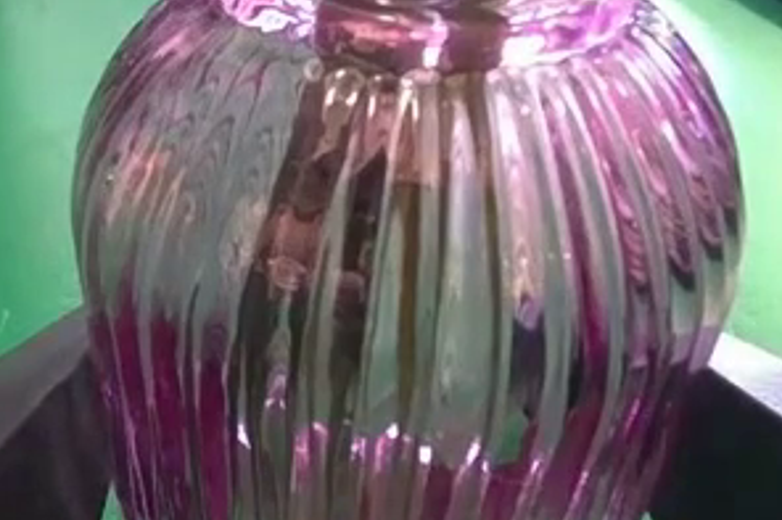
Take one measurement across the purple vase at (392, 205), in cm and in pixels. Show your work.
Physical size ~ 6.1 cm
Edges: (75, 205), (741, 205)
Size in the image = 741 - 75 = 666 px
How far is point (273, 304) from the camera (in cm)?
6.8
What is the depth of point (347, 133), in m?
0.068
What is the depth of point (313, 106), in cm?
6.9
